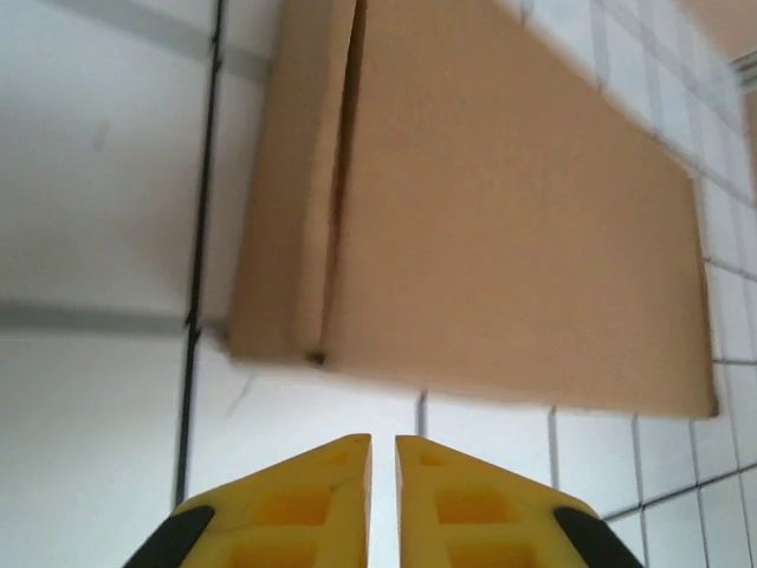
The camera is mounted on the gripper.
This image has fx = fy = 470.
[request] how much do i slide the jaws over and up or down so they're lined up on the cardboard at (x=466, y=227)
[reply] 29 millimeters right, 19 millimeters up
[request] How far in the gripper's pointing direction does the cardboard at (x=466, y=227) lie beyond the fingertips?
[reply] About 84 millimeters
